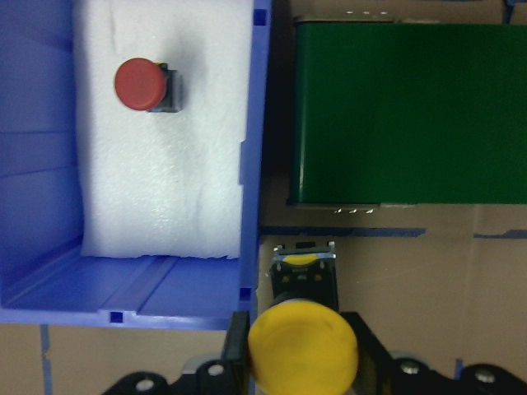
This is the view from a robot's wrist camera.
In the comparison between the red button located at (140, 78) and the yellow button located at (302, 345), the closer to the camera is the yellow button.
